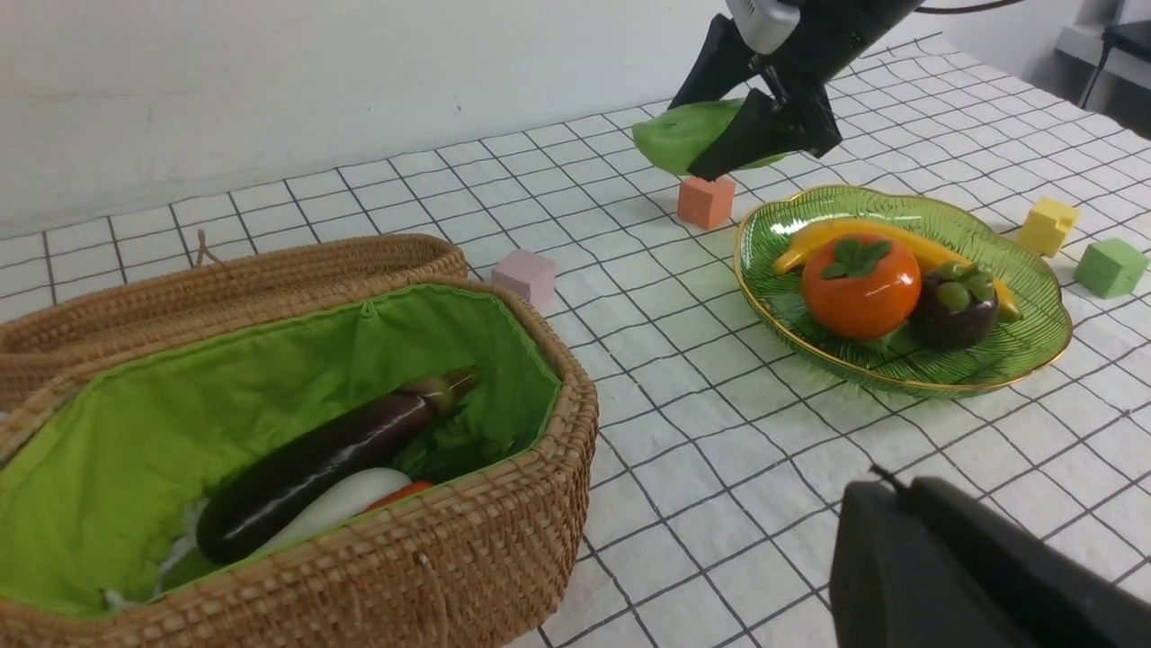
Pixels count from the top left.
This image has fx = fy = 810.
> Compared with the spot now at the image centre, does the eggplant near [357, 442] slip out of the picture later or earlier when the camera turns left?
later
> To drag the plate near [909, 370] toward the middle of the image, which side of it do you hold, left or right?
left
